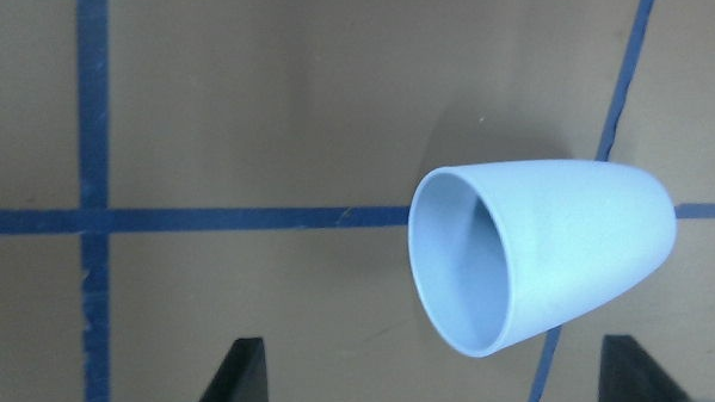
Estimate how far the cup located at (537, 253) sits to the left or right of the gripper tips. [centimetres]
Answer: I'd say 4.0 cm right.
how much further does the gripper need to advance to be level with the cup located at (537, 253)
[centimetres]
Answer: About 4.7 cm.
